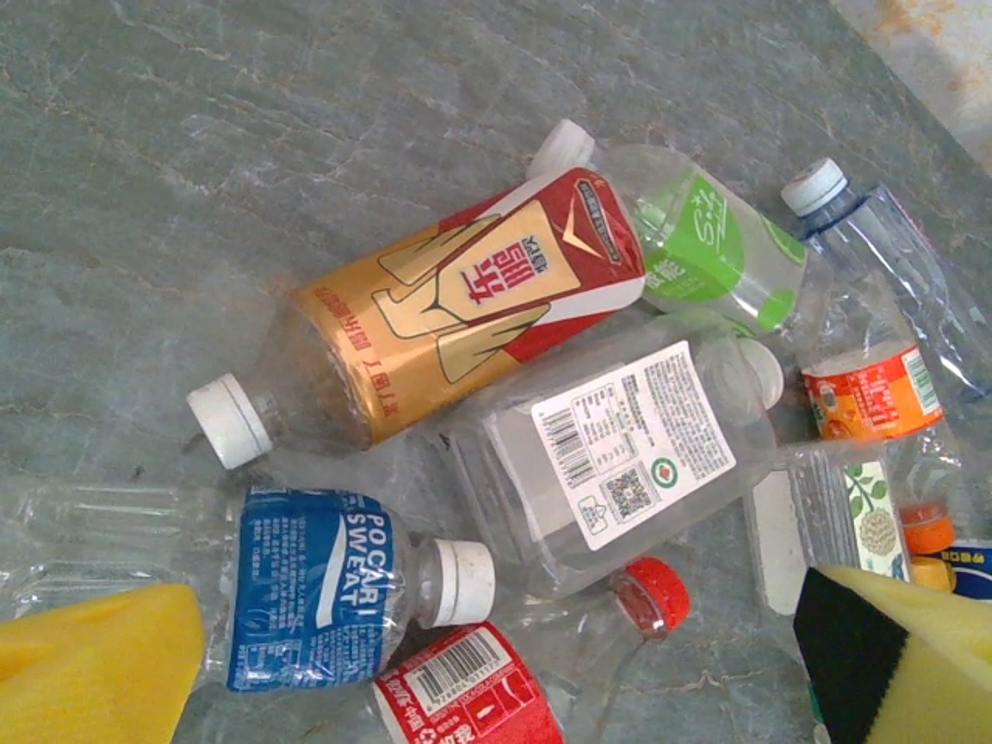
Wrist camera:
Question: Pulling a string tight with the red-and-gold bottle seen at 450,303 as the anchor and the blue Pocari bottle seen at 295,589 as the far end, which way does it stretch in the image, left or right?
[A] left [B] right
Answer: [A]

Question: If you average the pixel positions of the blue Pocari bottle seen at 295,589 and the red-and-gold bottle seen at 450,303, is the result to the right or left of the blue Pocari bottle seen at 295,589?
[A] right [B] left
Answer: [A]

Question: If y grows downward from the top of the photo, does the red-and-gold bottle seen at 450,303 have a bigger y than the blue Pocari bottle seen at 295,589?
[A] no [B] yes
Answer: [A]

